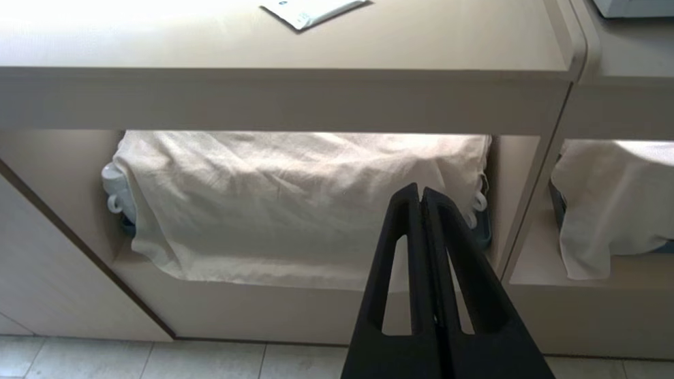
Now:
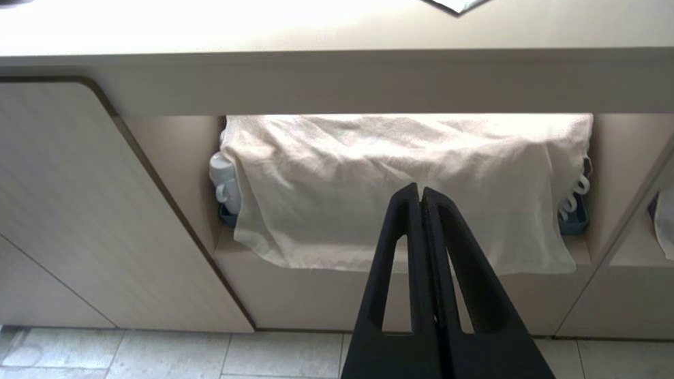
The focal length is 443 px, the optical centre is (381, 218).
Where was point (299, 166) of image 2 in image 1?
[192, 178]
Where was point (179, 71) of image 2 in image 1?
[11, 85]
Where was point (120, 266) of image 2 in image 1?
[17, 276]
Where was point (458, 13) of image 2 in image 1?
[298, 30]
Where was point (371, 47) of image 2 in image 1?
[198, 65]
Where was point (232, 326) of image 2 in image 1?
[151, 335]
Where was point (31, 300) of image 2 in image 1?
out of view
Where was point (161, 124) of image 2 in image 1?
[35, 135]
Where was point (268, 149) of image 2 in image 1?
[162, 160]
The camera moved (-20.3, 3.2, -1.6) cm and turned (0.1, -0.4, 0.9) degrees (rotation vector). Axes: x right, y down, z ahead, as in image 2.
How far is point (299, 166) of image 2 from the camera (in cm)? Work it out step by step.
Match in image 1: (192, 178)
Lens distortion: small
With the camera's turn undone = (192, 178) rotated by (-0.1, 0.4, -0.9) degrees = (195, 182)
Disparity in x = 195 − 299 = -104 px
Pixels from centre = 195 − 381 = -186 px
Depth = (focal length × move right − pixels from centre × move ahead) ÷ disparity = (443 × (-20.3) − (-186) × (-1.6)) ÷ (-104) = (-8992.9 − 297.6) ÷ (-104) = -9290.5 ÷ (-104) = 89.3 cm
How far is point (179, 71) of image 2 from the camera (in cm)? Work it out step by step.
Match in image 1: (11, 85)
Lens distortion: small
With the camera's turn undone = (11, 85) rotated by (-0.1, 0.4, -0.9) degrees = (14, 92)
Disparity in x = 14 − 179 = -165 px
Pixels from centre = 14 − 381 = -367 px
Depth = (focal length × move right − pixels from centre × move ahead) ÷ disparity = (443 × (-20.3) − (-367) × (-1.6)) ÷ (-165) = (-8992.9 − 587.2) ÷ (-165) = -9580.1 ÷ (-165) = 58.1 cm
